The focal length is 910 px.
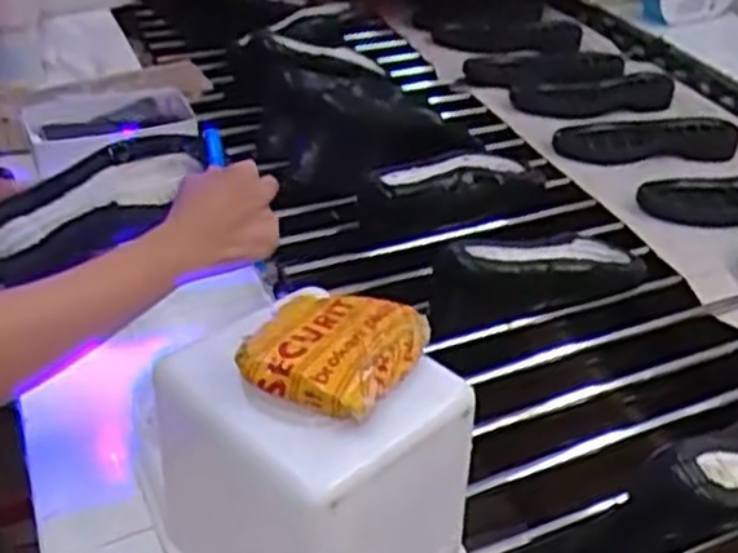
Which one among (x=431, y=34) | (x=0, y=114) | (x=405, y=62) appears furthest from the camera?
(x=431, y=34)

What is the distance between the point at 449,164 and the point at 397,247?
0.414 feet

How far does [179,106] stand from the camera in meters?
1.143

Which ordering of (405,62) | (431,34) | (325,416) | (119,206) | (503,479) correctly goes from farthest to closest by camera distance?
(431,34) > (405,62) > (119,206) > (503,479) > (325,416)

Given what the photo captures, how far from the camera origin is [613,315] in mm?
949

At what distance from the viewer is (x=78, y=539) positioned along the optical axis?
63.1 centimetres

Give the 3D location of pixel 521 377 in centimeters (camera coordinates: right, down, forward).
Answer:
(14.4, 9.6, 85.6)

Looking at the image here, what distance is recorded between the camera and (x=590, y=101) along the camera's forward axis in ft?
4.841

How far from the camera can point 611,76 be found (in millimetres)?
1541

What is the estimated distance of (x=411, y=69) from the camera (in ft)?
5.337

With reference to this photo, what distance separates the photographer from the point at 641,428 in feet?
2.597

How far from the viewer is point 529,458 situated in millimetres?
764

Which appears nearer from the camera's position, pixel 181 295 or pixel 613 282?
pixel 181 295

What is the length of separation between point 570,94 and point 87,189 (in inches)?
35.20

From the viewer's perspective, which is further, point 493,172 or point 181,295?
point 493,172

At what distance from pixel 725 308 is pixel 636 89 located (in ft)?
2.103

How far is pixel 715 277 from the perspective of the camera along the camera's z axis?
102.5 centimetres

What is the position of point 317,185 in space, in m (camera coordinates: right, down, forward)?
(-0.065, -0.115, 1.154)

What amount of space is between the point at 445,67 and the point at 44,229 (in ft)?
3.108

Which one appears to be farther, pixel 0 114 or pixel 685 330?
pixel 0 114

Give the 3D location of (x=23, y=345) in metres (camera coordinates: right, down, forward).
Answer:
(-0.231, 0.046, 0.621)

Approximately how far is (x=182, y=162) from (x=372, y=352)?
395mm

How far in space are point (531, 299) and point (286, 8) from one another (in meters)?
0.975
